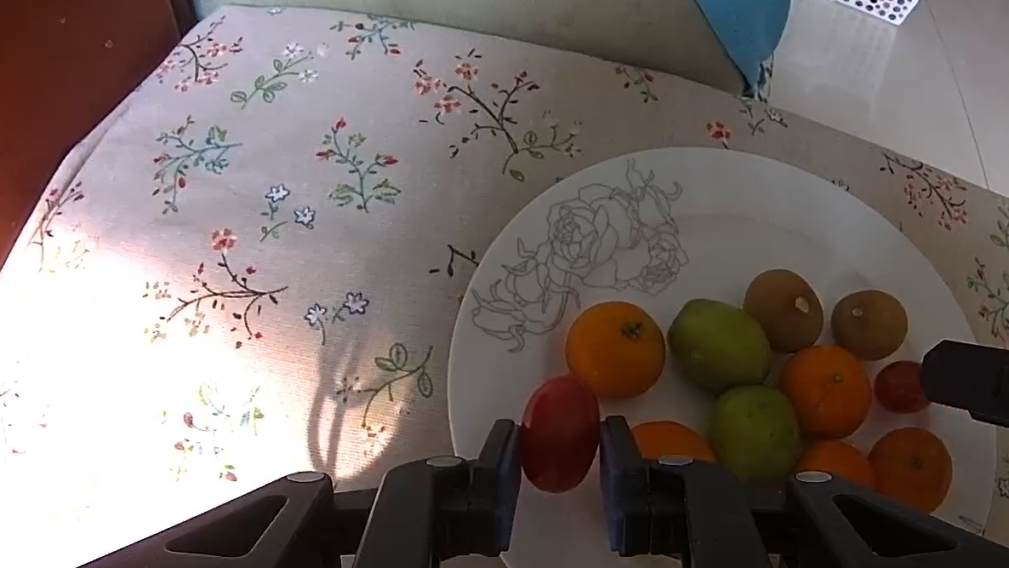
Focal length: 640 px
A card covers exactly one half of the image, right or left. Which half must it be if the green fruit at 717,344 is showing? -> left
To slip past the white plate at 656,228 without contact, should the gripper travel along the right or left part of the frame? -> left
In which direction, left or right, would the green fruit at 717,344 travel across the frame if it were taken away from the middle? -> right
